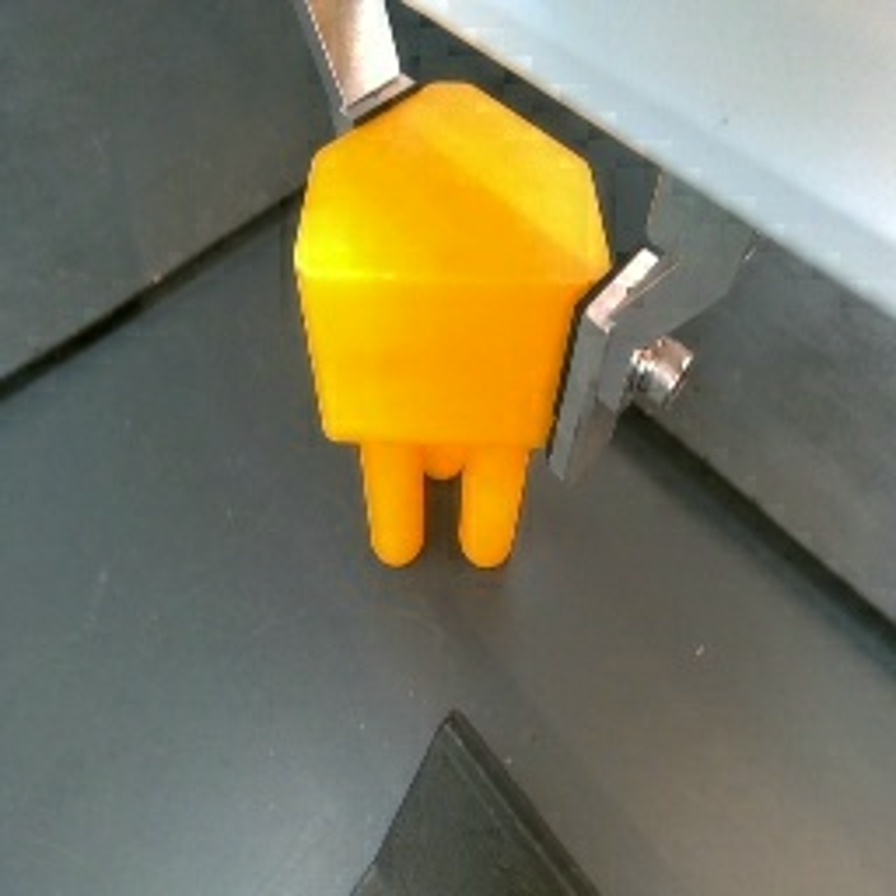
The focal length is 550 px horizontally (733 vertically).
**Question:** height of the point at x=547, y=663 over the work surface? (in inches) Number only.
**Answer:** 0.0

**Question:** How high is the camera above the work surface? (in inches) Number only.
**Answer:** 6.7

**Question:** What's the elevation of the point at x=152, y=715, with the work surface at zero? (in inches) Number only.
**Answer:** 0.0

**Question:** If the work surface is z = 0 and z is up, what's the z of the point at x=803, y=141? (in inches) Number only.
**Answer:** 5.5

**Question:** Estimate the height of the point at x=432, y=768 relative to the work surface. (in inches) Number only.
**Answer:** 1.3

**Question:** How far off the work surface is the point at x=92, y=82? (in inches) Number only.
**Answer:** 2.3

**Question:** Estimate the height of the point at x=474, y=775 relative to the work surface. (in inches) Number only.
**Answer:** 1.4

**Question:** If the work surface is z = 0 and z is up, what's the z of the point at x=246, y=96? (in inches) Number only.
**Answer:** 1.5

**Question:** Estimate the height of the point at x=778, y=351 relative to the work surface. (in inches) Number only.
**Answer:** 1.5

